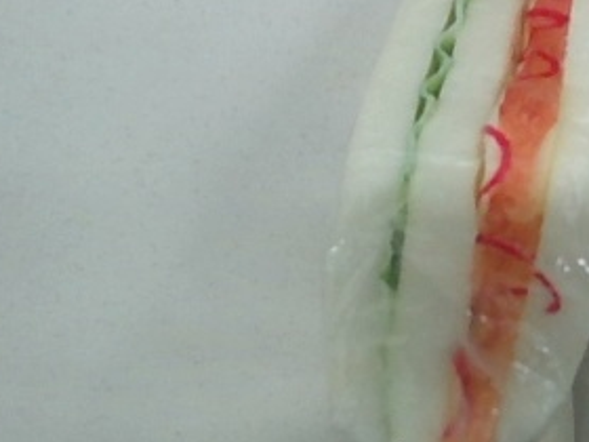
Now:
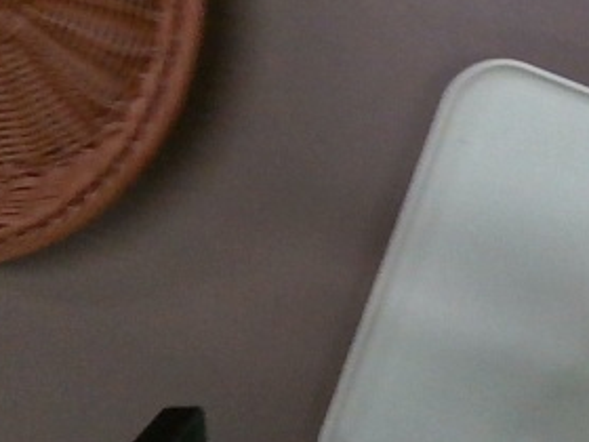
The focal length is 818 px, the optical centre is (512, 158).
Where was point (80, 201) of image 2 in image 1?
out of view
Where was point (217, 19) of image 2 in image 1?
out of view
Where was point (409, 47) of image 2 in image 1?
out of view
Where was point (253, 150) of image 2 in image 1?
out of view
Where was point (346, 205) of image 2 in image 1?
out of view
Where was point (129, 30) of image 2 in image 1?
out of view
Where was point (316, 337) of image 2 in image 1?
out of view
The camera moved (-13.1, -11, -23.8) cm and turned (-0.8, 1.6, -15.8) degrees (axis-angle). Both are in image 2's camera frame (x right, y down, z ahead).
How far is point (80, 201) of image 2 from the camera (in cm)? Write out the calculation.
Match in image 1: out of view, so can't triangulate
Estimated depth ≈ 40.2 cm
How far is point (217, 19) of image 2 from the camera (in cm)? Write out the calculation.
Match in image 1: out of view, so can't triangulate
Estimated depth ≈ 43.9 cm
